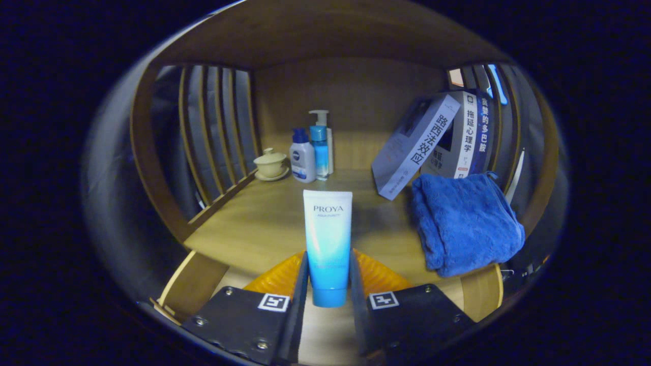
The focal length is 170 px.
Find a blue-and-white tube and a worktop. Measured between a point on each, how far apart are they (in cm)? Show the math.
Blue-and-white tube: at (327, 244), depth ≈ 11.9 cm
Worktop: at (254, 223), depth ≈ 25.6 cm
Gap across the image ≈ 12.8 cm
Depth gap = 25.6 - 11.9 = 13.7 cm
Total distance = √(gap across the image² + depth gap²) = √(12.8² + 13.7²) = 18.7 cm
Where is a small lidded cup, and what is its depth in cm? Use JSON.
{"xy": [270, 161], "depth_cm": 37.2}
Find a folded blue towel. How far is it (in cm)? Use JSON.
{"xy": [463, 223], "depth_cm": 14.2}
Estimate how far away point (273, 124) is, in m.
0.416
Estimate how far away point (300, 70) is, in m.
0.320
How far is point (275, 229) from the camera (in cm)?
24.6
